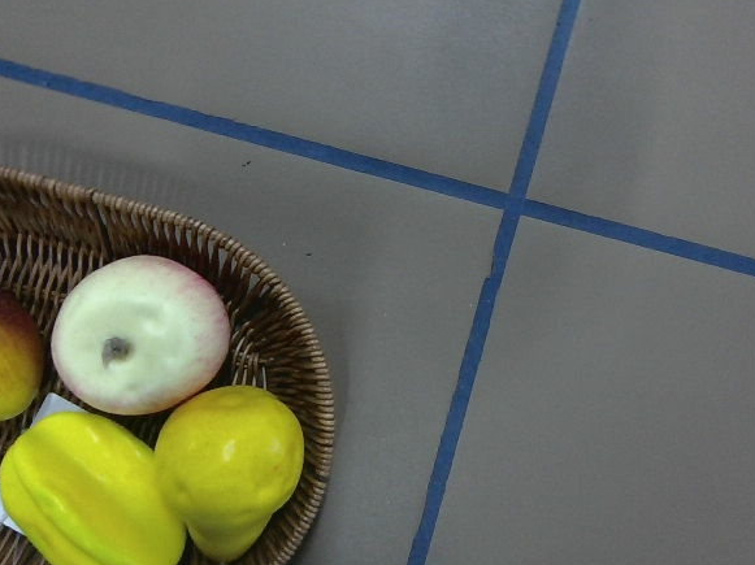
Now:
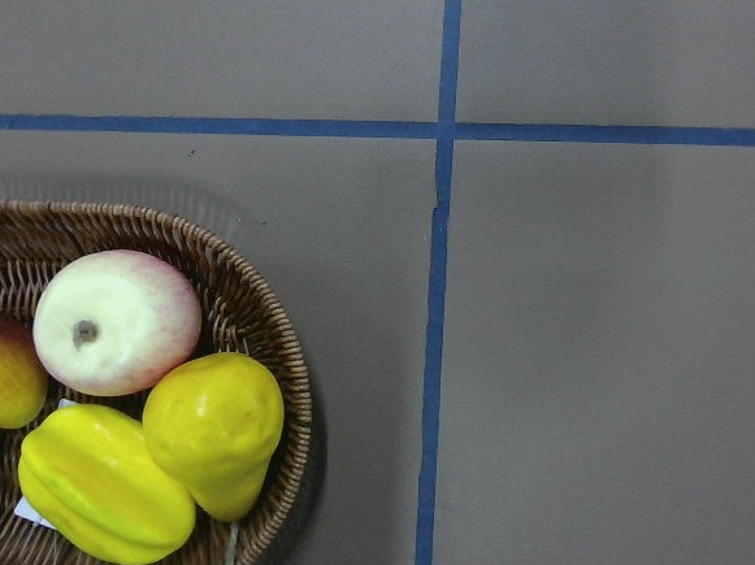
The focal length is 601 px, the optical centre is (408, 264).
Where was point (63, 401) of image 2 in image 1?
[55, 398]
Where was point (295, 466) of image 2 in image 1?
[303, 519]
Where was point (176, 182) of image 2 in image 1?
[223, 190]
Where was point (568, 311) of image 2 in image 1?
[594, 407]
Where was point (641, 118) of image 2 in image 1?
[703, 237]
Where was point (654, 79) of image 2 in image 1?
[723, 203]
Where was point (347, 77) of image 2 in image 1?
[427, 125]
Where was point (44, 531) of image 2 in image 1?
[4, 531]
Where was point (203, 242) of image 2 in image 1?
[254, 270]
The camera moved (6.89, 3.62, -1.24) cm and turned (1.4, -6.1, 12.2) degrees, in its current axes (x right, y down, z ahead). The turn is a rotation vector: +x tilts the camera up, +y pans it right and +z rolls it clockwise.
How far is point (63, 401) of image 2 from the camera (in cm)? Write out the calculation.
Match in image 1: (55, 398)
Lens distortion: small
With the camera's turn undone = (55, 398) rotated by (-1.4, 6.1, -12.2) degrees = (169, 468)
Disparity in x = 169 - 63 = 106 px
Pixels from centre = 169 - 408 = -239 px
Depth = (focal length × move right - pixels from centre × move ahead) / disparity = (601 × 6.89 - (-239) × (-1.24)) / 106 = (4140.89 - 296.36) / 106 = 3844.53 / 106 = 36.3 cm
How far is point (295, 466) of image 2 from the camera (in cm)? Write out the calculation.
Match in image 1: (303, 519)
Lens distortion: small
With the camera's turn undone = (303, 519) rotated by (-1.4, 6.1, -12.2) degrees = (424, 544)
Disparity in x = 424 - 295 = 129 px
Pixels from centre = 424 - 408 = 16 px
Depth = (focal length × move right - pixels from centre × move ahead) / disparity = (601 × 6.89 - 16 × (-1.24)) / 129 = (4140.89 - (-19.84)) / 129 = 4160.73 / 129 = 32.3 cm
